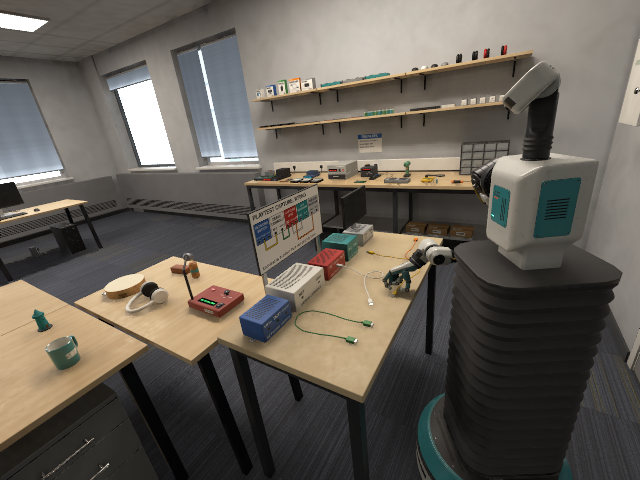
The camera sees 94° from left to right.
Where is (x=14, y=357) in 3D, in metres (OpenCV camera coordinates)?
(-1.252, 0.482, 1.216)

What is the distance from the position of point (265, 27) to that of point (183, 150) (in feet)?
8.606

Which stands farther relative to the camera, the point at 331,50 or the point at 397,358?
the point at 331,50

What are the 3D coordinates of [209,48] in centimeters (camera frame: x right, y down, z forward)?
(-160.9, -278.8, 431.9)

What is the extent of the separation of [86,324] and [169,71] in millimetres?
4768

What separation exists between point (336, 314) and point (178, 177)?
5.256 metres

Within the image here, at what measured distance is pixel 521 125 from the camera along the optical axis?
2.742m

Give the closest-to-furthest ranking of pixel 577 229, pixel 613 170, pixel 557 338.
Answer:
pixel 577 229 < pixel 557 338 < pixel 613 170

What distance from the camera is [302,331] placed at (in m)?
1.070

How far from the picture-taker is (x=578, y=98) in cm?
248.4

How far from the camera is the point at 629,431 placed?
1408 millimetres

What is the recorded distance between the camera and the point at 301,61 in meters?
3.585

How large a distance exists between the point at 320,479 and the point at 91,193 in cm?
719.9

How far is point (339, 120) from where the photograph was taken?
3.336 metres

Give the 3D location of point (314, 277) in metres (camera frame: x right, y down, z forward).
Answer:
(-0.023, 0.160, 1.266)

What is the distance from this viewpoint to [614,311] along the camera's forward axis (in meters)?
2.018

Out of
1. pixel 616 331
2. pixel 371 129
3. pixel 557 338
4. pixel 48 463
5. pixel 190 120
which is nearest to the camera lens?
pixel 557 338

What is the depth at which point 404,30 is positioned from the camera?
2932 mm

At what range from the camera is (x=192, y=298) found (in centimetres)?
140.0

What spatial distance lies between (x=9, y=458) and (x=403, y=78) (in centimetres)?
371.8

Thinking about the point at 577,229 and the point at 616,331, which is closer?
the point at 577,229

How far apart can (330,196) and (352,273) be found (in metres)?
2.768

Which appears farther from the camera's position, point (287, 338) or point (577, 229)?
point (287, 338)
